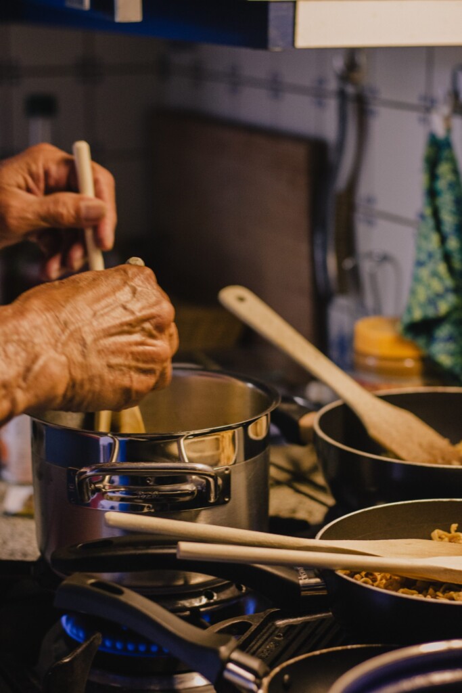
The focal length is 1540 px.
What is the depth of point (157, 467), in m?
1.412
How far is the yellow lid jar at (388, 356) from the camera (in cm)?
205.1
